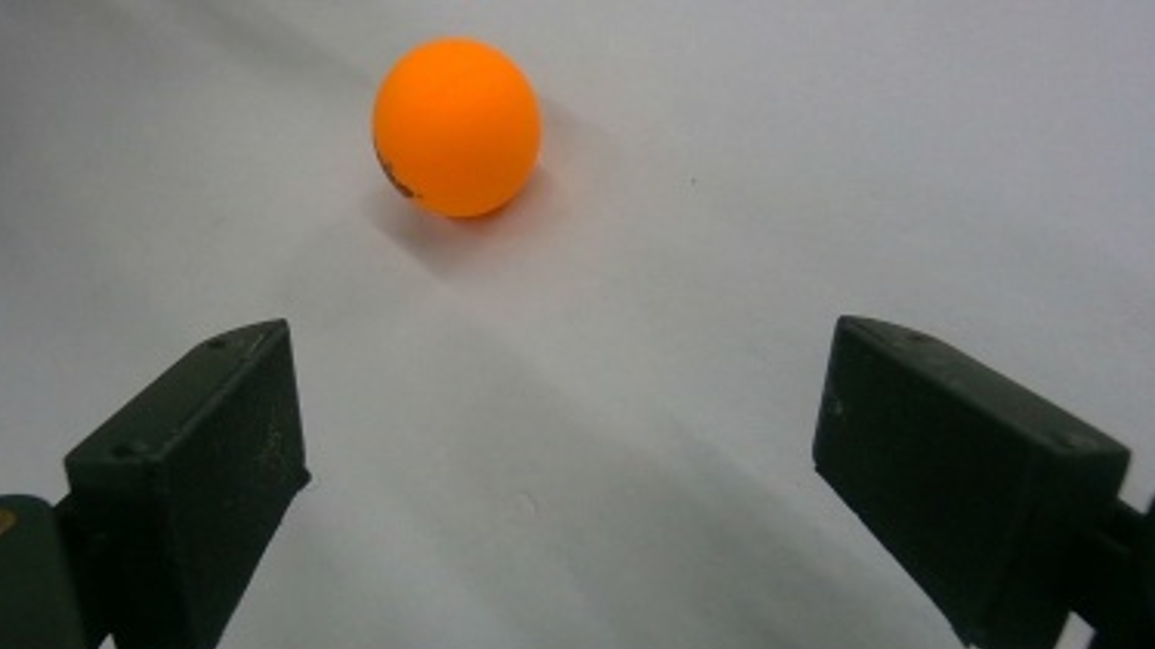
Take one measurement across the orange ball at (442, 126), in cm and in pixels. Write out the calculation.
True size ≈ 3.7 cm
Opposite edges: (375, 126), (538, 126)
Size in pixels = 538 − 375 = 163 px
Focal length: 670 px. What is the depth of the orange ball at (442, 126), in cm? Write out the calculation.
Depth = focal length × true size / size in pixels = 670 × 3.7 / 163 = 15.2 cm
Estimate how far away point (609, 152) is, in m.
0.175
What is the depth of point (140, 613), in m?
0.071
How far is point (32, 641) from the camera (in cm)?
5.3
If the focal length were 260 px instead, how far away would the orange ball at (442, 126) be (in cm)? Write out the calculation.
Depth = focal length × true size / size in pixels = 260 × 3.7 / 163 = 5.9 cm
